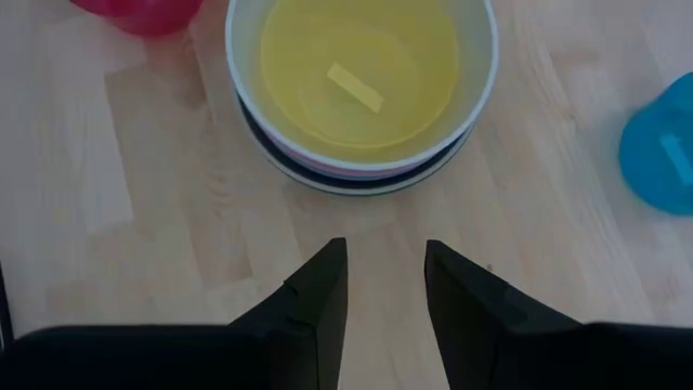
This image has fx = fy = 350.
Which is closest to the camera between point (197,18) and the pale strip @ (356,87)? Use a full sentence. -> Between the pale strip @ (356,87) and point (197,18), the nearer to the camera turns out to be the pale strip @ (356,87).
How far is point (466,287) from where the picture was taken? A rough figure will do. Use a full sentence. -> The depth of point (466,287) is 73 millimeters.
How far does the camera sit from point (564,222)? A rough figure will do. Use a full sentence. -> The camera is separated from point (564,222) by 295 millimeters.
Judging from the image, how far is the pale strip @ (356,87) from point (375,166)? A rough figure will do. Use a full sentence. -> The actual distance between the pale strip @ (356,87) and point (375,166) is close to 86 millimeters.
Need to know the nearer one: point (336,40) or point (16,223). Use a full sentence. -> Looking at point (336,40) and point (16,223), what sits nearer the lens is point (336,40).
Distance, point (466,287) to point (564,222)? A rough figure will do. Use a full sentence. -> The distance separating point (466,287) and point (564,222) is roughly 273 millimeters.
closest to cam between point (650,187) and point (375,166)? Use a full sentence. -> Of point (375,166) and point (650,187), the one nearer the lens is point (375,166).
